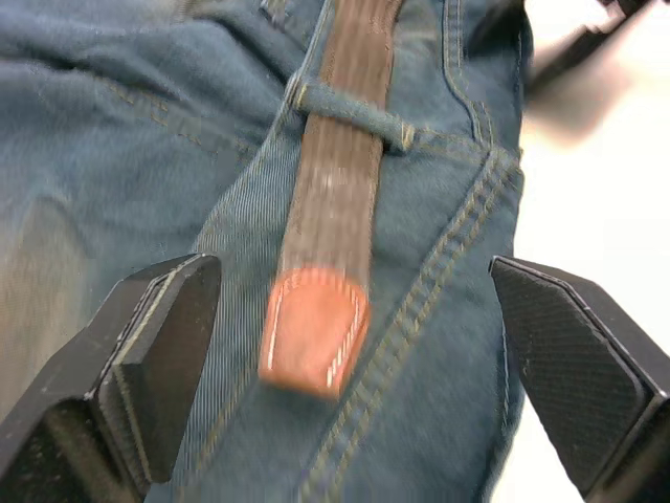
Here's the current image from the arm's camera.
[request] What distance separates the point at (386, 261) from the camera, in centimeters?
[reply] 17 centimeters.
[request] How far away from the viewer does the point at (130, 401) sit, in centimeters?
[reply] 6 centimeters.
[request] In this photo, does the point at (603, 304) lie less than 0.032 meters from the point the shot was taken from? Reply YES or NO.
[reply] NO.
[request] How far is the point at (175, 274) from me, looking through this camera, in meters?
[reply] 0.08 meters.
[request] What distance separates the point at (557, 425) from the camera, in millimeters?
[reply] 77 millimeters.
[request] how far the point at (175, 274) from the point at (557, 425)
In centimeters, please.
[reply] 8 centimeters.
